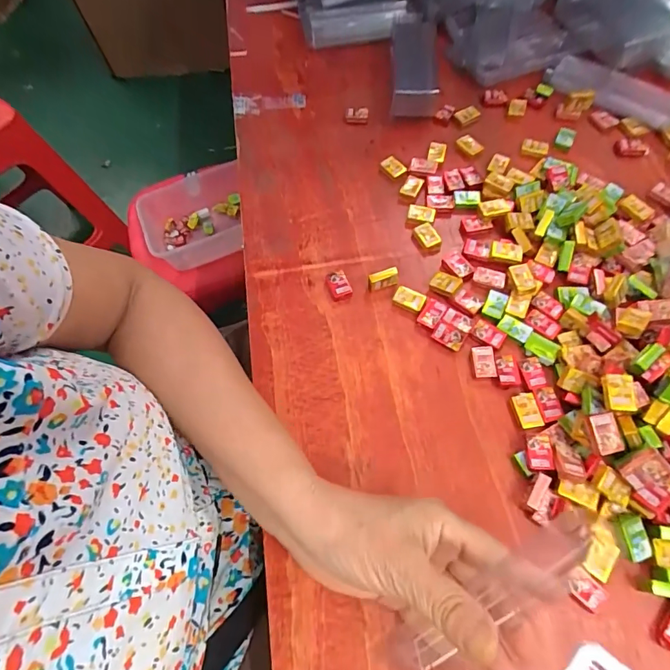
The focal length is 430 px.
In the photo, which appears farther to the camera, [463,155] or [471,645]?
[463,155]

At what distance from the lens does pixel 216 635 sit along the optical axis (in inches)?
11.88

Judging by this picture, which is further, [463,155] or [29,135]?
[29,135]

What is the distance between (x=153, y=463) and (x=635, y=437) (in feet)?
0.999

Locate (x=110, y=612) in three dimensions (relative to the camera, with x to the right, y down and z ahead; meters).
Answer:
(-0.107, 0.132, 0.204)

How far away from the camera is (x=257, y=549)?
338 millimetres

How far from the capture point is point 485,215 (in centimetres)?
39.3

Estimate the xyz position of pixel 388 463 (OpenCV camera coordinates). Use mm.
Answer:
(40, 96, 317)

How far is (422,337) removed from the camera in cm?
35.7

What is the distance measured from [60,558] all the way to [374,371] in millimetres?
231

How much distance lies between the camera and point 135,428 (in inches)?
9.42

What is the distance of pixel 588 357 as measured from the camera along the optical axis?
1.051ft

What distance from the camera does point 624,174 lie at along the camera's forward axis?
1.426 feet

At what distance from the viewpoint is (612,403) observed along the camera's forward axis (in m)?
0.287

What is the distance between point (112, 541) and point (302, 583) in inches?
5.17

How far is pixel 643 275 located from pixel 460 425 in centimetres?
20.6

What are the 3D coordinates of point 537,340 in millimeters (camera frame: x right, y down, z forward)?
(162, 4, 342)

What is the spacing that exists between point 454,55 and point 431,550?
1.736 feet

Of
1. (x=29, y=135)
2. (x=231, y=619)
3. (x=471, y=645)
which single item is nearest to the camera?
(x=471, y=645)

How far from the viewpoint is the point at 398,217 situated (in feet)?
1.352

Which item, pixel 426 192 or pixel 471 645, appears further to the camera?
pixel 426 192

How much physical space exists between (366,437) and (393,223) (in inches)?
8.12

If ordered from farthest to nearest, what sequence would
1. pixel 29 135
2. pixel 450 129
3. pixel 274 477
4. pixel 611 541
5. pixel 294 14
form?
1. pixel 29 135
2. pixel 294 14
3. pixel 450 129
4. pixel 611 541
5. pixel 274 477
